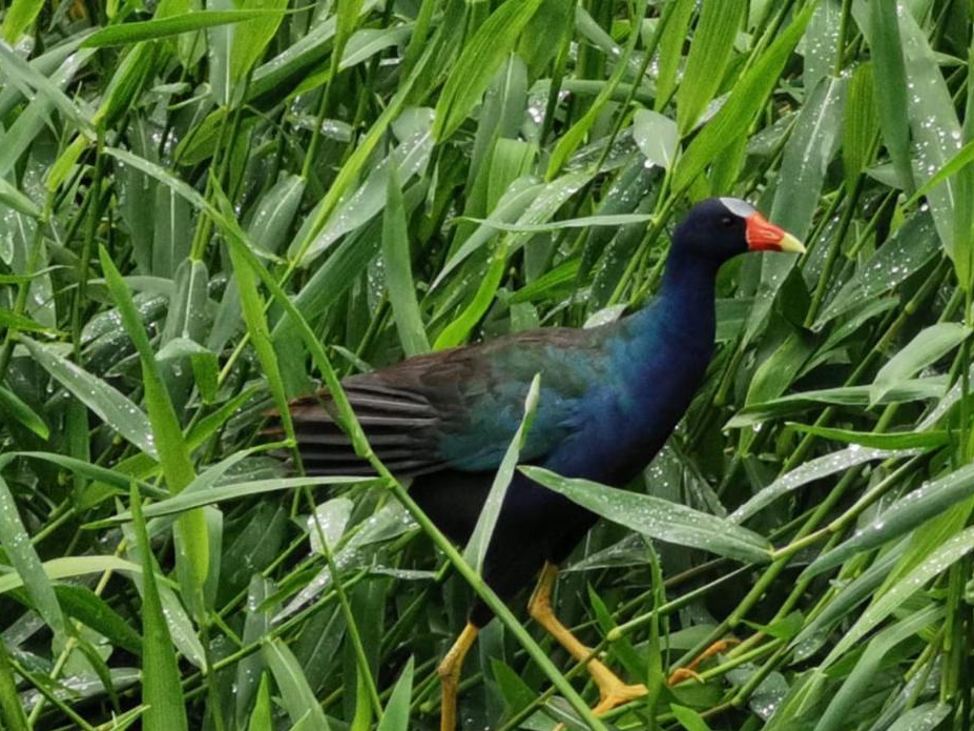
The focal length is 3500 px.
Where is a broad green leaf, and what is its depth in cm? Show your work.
Pixel: (165, 442)
Endpoints: (102, 247), (200, 606)
Apparent size = √((200 - 102)² + (606 - 247)²) = 372 px
Real size ≈ 14.1 cm
Distance = focal length · real size / apparent size = 3500 · 14.1 / 372 = 132.7 cm
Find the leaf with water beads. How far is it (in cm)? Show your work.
Pixel: (659, 518)
Endpoints: (523, 472), (770, 555)
Apparent size = √((770 - 523)² + (555 - 472)²) = 261 px
Real size ≈ 10.0 cm
Distance = focal length · real size / apparent size = 3500 · 10.0 / 261 = 134.1 cm
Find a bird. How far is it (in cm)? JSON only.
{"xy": [565, 429], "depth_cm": 175.9}
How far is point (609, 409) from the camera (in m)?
1.733
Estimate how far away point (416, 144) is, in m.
1.574
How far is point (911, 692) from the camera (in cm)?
142.5
